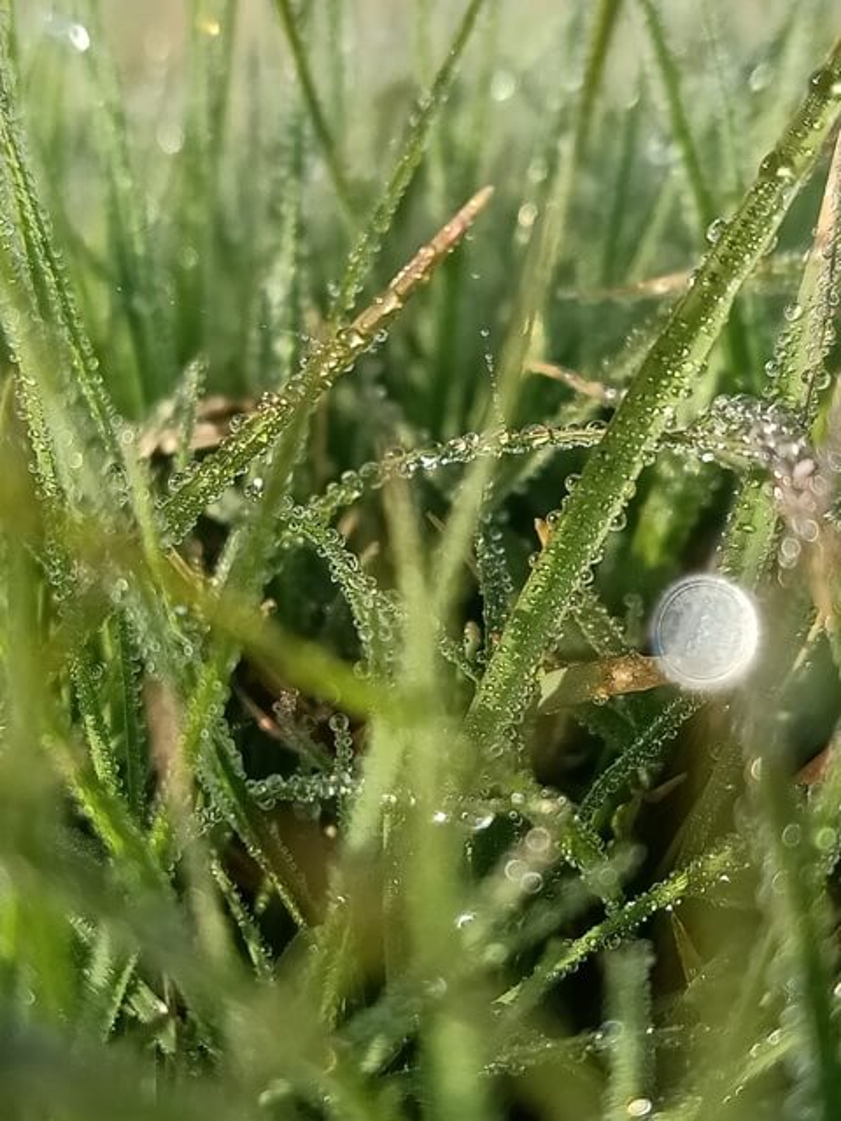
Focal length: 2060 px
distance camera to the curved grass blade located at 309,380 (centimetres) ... 12.9
